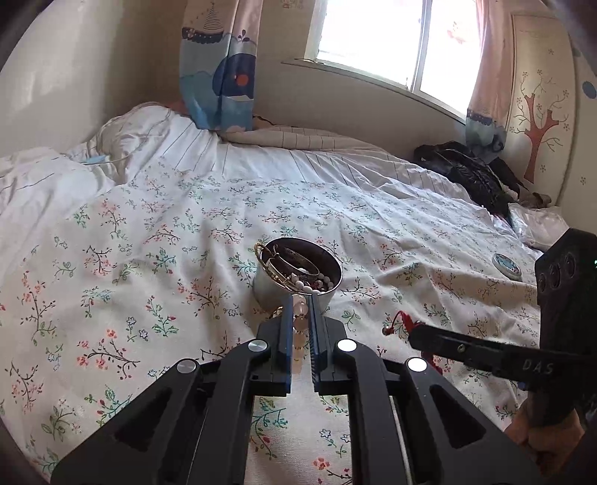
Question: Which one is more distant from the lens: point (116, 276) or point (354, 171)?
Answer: Point (354, 171), it's more distant.

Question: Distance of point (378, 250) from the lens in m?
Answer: 0.379 metres, roughly.

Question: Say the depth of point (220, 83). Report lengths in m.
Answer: About 0.728 metres.

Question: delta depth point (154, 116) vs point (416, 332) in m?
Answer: That's about 0.453 metres.

